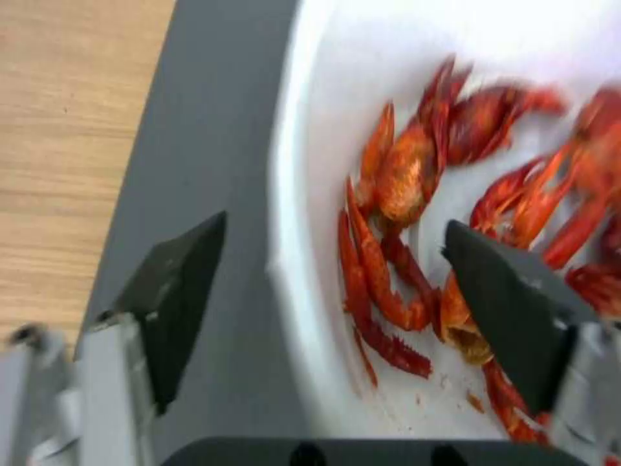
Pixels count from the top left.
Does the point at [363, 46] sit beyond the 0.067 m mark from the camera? Yep
